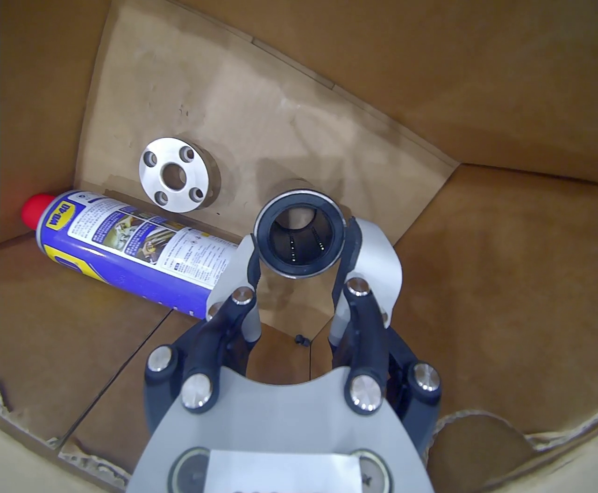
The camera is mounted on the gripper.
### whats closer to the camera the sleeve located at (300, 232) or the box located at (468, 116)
box

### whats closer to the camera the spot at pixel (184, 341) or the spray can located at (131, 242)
spot at pixel (184, 341)

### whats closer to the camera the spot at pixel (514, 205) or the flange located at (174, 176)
spot at pixel (514, 205)

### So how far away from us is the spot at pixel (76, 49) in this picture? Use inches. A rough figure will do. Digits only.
6

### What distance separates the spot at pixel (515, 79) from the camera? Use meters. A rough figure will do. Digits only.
0.06

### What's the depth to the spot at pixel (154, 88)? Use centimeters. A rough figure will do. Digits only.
16

